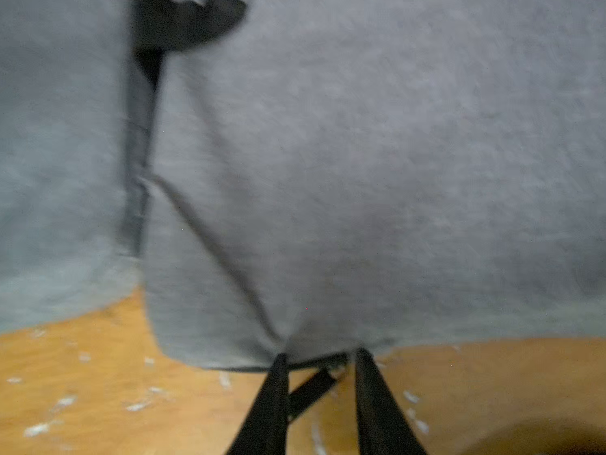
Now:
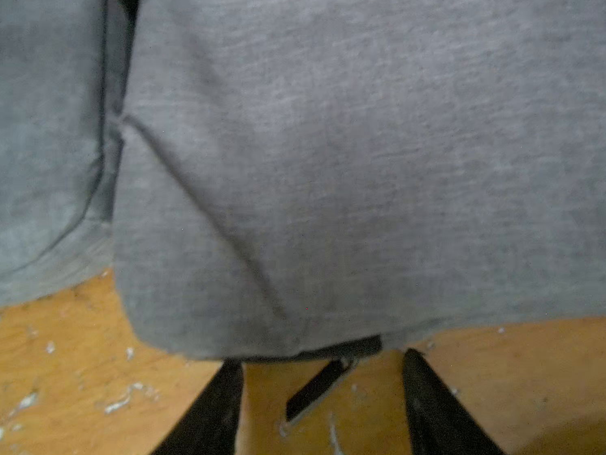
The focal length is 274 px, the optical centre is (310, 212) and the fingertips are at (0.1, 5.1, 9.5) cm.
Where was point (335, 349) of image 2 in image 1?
[312, 362]
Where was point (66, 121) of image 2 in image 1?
[102, 175]
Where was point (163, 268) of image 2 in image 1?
[181, 298]
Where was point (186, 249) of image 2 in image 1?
[199, 283]
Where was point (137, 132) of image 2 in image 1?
[161, 189]
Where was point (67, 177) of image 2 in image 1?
[103, 221]
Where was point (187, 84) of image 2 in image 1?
[200, 147]
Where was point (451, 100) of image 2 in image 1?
[406, 164]
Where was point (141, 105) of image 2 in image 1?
[164, 166]
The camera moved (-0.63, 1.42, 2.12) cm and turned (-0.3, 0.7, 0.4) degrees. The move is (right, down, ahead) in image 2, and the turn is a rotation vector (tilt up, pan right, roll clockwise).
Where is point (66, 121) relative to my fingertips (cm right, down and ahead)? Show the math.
Match in image 1: (102, 175)
Lens distortion: small
Corrected for the turn = (102, 175) rotated by (0.3, -0.7, -0.4) degrees = (96, 175)
Disparity in y = 175 − 121 = 54 px
Pixels from centre = 175 − 212 = -37 px
Depth = (focal length × move down − pixels from centre × move ahead) / disparity = (274 × 1.42 − (-37) × 2.12) / 54 = (389.08 − (-78.44)) / 54 = 467.52 / 54 = 8.7 cm
Right of the camera ≈ -7.8 cm
Down from the camera ≈ -2.7 cm
From the fingertips = (right, down, depth) − fingertips = (-7.8, -2.7, 8.7) − (0.1, 5.1, 9.5) = (-7.9, -7.8, -0.8) cm
Between the fingers? no
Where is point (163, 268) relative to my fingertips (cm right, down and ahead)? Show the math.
Match in image 1: (181, 298)
Lens distortion: small, but non-square pixels can throw off triangulation
Estimated depth ≈ 7.8 cm
Right of the camera = (x − centre x) × depth / focal length = (163 − 310) × 7.8 / 274 = -4.2 cm
Down from the camera = (y − centre y) × depth / focal length = (268 − 212) × 7.8 / 274 = 1.6 cm
From the fingertips = (right, down, depth) − fingertips = (-4.2, 1.6, 7.8) − (0.1, 5.1, 9.5) = (-4.3, -3.5, -1.7) cm
Between the fingers? no
